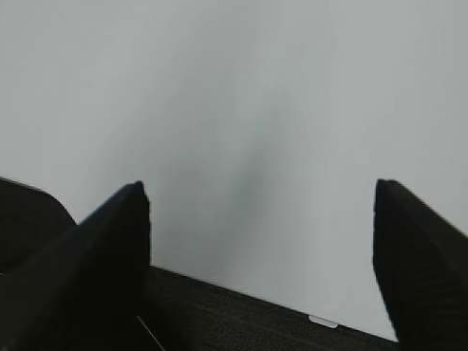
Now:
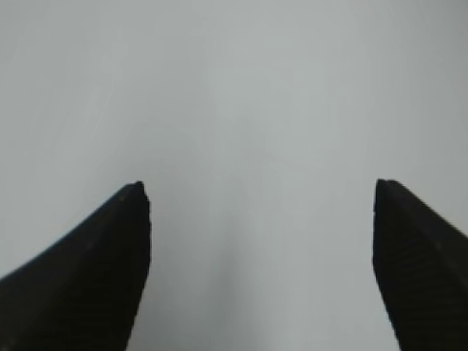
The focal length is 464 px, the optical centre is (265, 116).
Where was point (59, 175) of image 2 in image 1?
[126, 78]
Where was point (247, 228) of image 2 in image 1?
[308, 175]
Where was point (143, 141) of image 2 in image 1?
[216, 59]
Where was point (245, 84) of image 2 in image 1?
[336, 14]
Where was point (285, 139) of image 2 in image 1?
[367, 87]
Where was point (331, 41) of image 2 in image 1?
out of view
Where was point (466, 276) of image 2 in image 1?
on the gripper
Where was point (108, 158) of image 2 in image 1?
[178, 71]
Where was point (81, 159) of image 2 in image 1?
[150, 66]
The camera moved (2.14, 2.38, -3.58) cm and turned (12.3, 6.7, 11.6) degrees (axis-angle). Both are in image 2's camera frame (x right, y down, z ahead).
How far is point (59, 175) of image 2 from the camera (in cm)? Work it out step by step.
Same point in image 1: (126, 78)
Lens distortion: small
Without the rotation = (126, 78) rotated by (-12.3, -6.7, -11.6) degrees = (68, 214)
Disparity in y = 214 - 175 = 39 px
Pixels from centre = 214 - 116 = 98 px
Depth = (focal length * move down - pixels from centre * move ahead) / disparity = (464 * 2.38 - 98 * (-3.58)) / 39 = (1104.32 - (-350.84)) / 39 = 1455.16 / 39 = 37.3 cm
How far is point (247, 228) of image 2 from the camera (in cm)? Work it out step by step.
Same point in image 1: (308, 175)
Lens distortion: small
Without the rotation = (308, 175) rotated by (-12.3, -6.7, -11.6) degrees = (276, 275)
Disparity in y = 275 - 228 = 47 px
Pixels from centre = 275 - 116 = 159 px
Depth = (focal length * move down - pixels from centre * move ahead) / disparity = (464 * 2.38 - 159 * (-3.58)) / 47 = (1104.32 - (-569.22)) / 47 = 1673.54 / 47 = 35.6 cm
